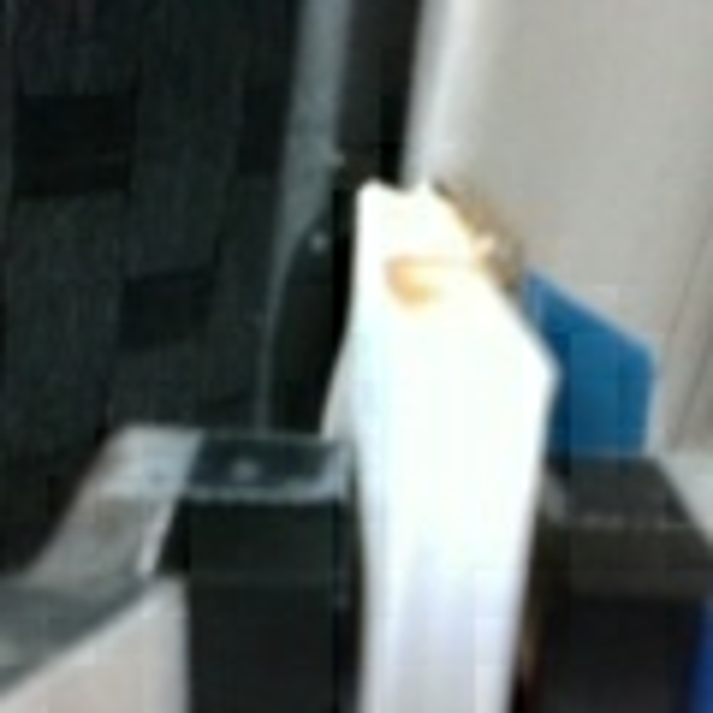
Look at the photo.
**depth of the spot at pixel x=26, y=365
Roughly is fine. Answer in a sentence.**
The distance from the camera to the spot at pixel x=26, y=365 is 11 inches.

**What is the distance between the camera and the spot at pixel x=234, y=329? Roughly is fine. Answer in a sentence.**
The z-distance from the camera to the spot at pixel x=234, y=329 is 13 inches.

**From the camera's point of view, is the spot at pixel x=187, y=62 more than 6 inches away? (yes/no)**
yes

